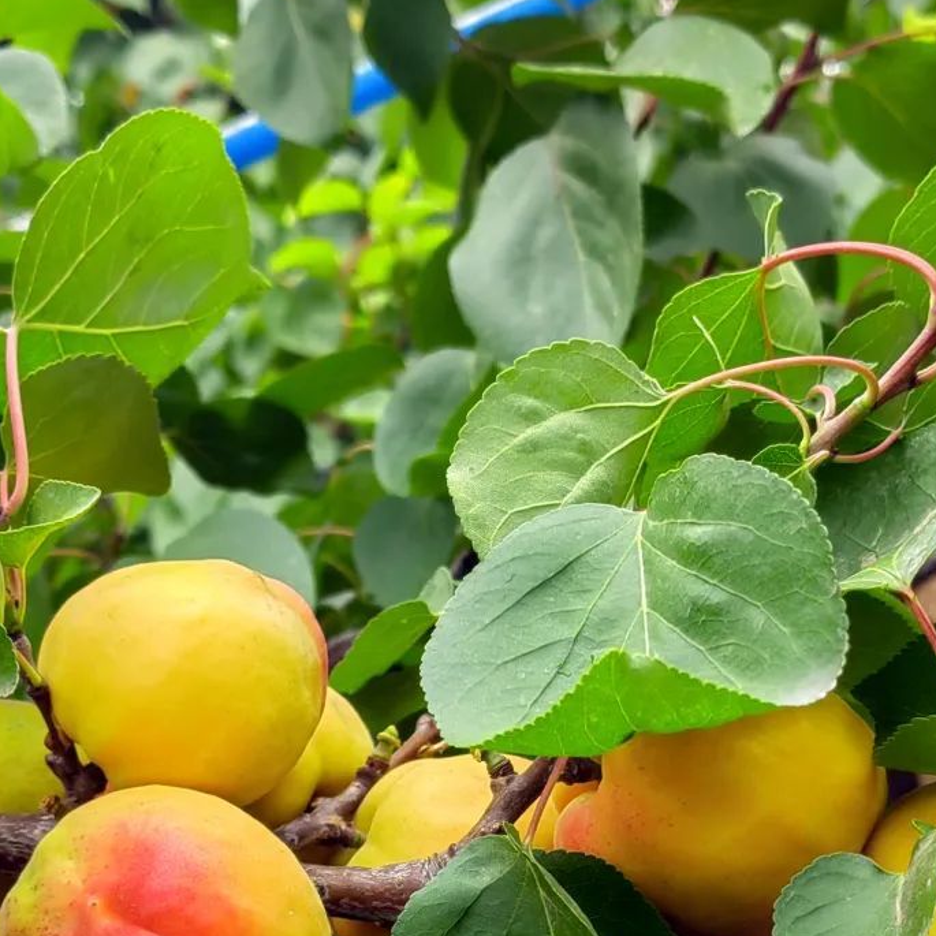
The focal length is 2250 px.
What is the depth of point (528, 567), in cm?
31.6
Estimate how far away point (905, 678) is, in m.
0.36
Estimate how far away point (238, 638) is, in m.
0.35
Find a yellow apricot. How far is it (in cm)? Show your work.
Pixel: (731, 813)
Edge pixels: (559, 845), (877, 769)
Span in the image = sqrt((877 - 559)^2 + (845 - 769)^2) = 327 px
Real span: about 5.0 cm
Distance from the camera = focal length * real span / span in the image = 2250 * 5.0 / 327 = 34.4 cm
